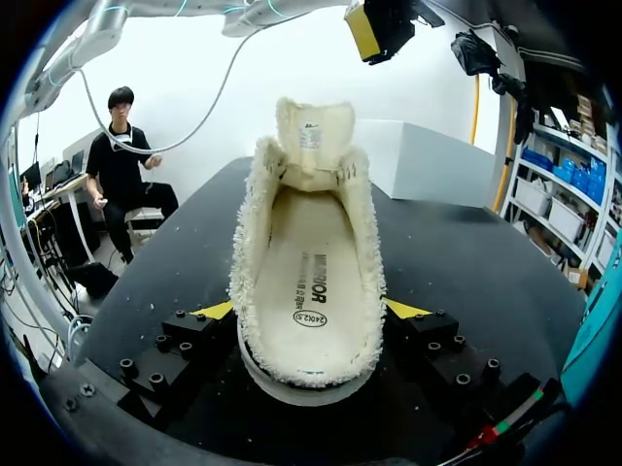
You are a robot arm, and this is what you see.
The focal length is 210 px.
> Who's farther from the camera here, the surface at [428, 119] or the surface at [406, 394]?
surface at [428, 119]
> Who's farther from the camera here, the surface at [252, 333] or the surface at [283, 299]?
surface at [283, 299]
> Estimate depth: the surface at [453, 134]. (Unit: centimetres)
126.1
> How far does the surface at [456, 116] lie from the point of view of this shot, in centimetres?
118.0
